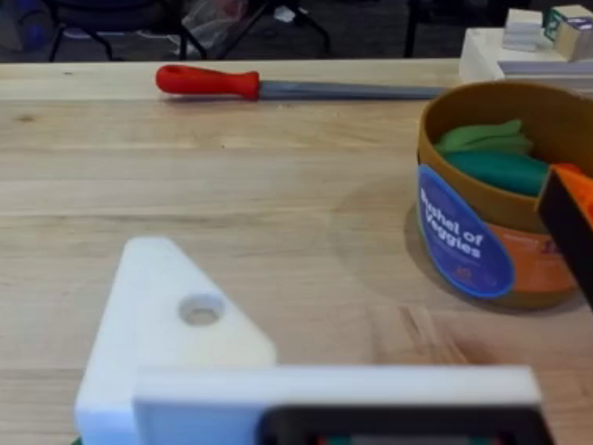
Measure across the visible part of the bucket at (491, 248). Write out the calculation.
True size ≈ 15.6 cm
Opposite edges: (497, 304), (555, 89)
Size in the image = √((555 − 497)² + (304 − 89)²) = 223 px
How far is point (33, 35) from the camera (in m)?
2.863
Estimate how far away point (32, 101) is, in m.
0.597
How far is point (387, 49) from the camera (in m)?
2.737
